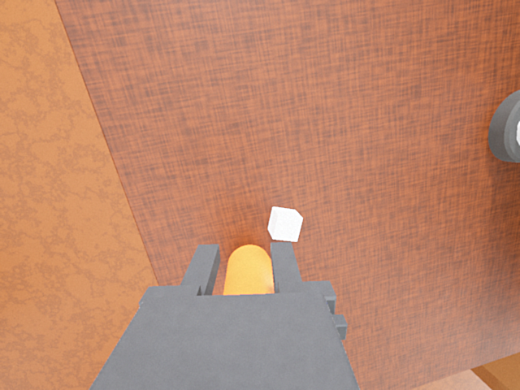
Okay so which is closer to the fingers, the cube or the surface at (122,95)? Closest is the cube.
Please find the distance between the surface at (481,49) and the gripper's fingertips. 34.8 centimeters in a straight line.
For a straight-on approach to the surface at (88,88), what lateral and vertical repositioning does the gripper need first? 14.5 centimeters left and 10.9 centimeters up in the gripper frame.
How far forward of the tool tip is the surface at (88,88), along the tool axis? 9.8 centimeters.
